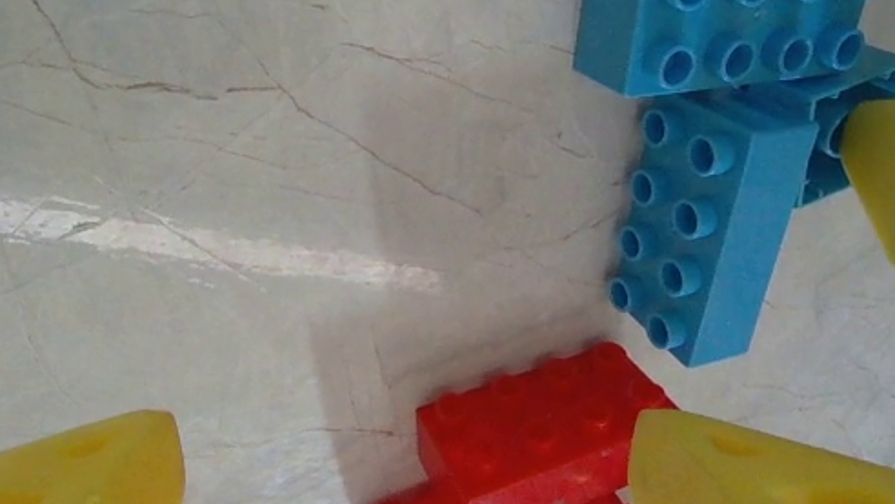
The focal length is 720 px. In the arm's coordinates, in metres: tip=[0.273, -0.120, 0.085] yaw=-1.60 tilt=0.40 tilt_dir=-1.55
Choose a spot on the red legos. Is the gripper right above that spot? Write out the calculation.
Red legos: pixel (539, 439)
Spot straight below the gripper: (274, 216)
Gap right in the image ~ 0.055 m
Gap up in the image ~ -0.060 m
Image right, in the arm's axes = (cos(yaw), sin(yaw)) = (cos(-1.60), sin(-1.60)) = (-0.029, -1.000)
Image up, in the arm's axes = (-sin(yaw), cos(yaw)) = (1.000, -0.029)
Move = gap right * image right + gap up * image up = 0.055 * (-0.029, -1.000) + (-0.060) * (1.000, -0.029) = (-0.062, -0.053) m
New position = tip + move = (0.273, -0.120) + (-0.062, -0.053) = (0.211, -0.173) m
Length of the move = sqrt((-0.062)**2 + (-0.053)**2) = 0.082 m
Lined up (within 0.02 m)? 0.082 >= 0.02, so no
